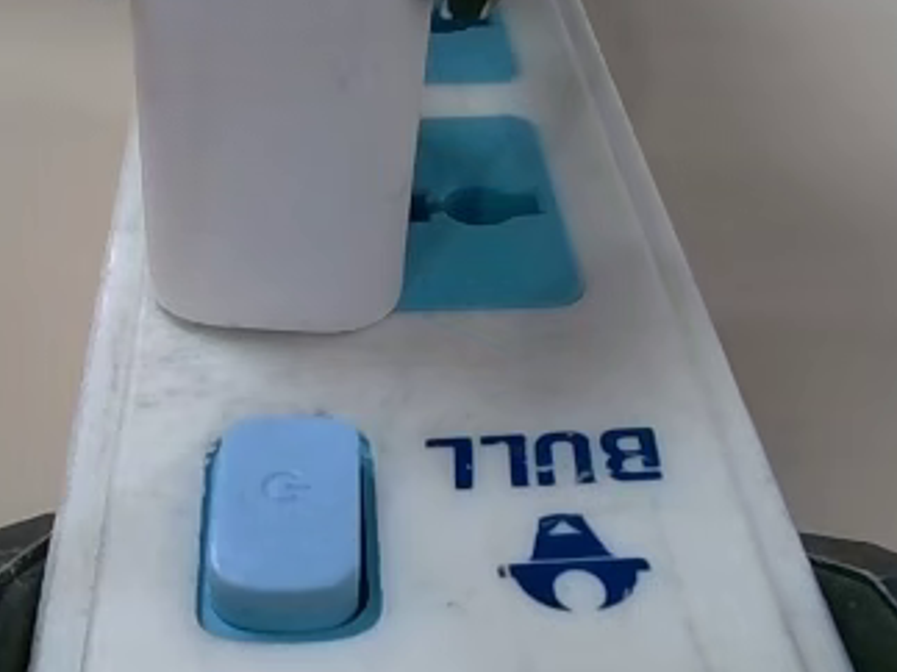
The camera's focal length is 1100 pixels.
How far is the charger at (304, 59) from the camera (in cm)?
8.4
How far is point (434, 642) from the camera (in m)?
0.07
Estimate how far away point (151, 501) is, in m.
0.08
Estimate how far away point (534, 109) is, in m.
0.12
